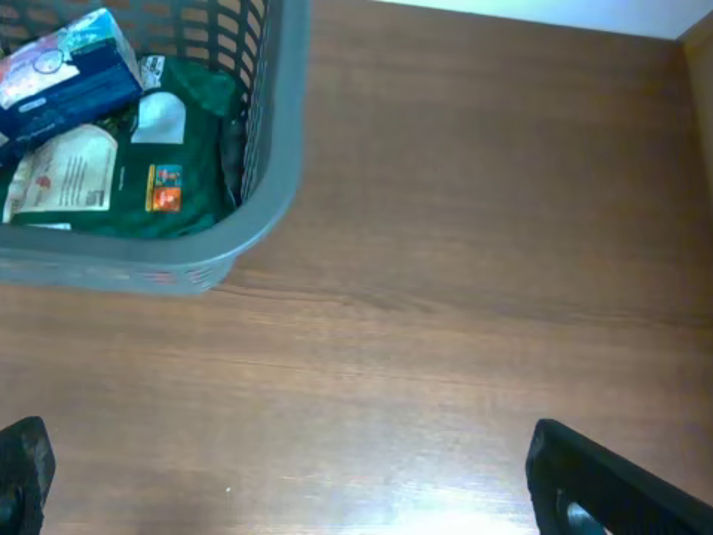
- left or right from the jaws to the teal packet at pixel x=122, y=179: left
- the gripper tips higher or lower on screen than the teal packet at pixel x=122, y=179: lower
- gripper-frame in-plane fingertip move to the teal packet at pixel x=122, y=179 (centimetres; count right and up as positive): -14.7, -3.1
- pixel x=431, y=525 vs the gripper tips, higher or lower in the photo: lower
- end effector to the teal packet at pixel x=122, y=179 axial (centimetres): 33.2
